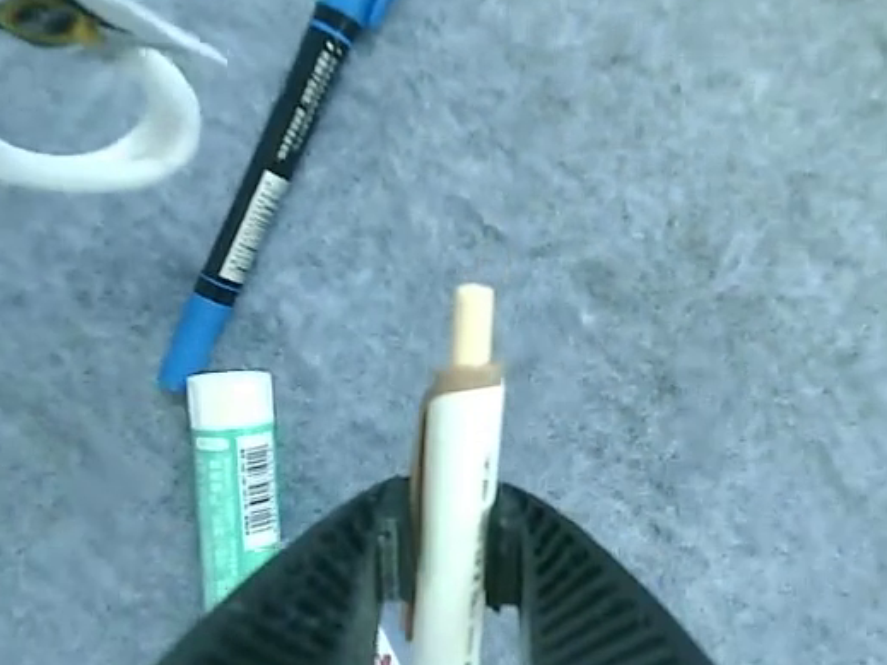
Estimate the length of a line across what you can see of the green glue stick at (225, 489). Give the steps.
Physical span ≈ 1.9 cm
Edges: (193, 492), (275, 486)
Apparent span = √((275 - 193)² + (492 - 486)²) = 82 px
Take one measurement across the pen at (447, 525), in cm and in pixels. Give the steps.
Physical span ≈ 1.1 cm
Edges: (416, 523), (486, 529)
Apparent span = √((486 - 416)² + (529 - 523)²) = 70 px
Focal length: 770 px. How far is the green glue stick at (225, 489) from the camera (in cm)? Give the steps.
Depth = focal length · physical span / apparent span = 770 · 1.9 / 82 = 17.8 cm
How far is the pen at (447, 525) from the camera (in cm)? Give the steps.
Depth = focal length · physical span / apparent span = 770 · 1.1 / 70 = 12.1 cm
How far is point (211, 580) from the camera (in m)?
0.190
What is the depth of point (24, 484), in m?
0.204
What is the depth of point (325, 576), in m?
0.101
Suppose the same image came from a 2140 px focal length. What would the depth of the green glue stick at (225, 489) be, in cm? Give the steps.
Depth = focal length · physical span / apparent span = 2140 · 1.9 / 82 = 49.6 cm
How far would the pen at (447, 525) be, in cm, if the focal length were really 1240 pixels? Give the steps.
Depth = focal length · physical span / apparent span = 1240 · 1.1 / 70 = 19.5 cm
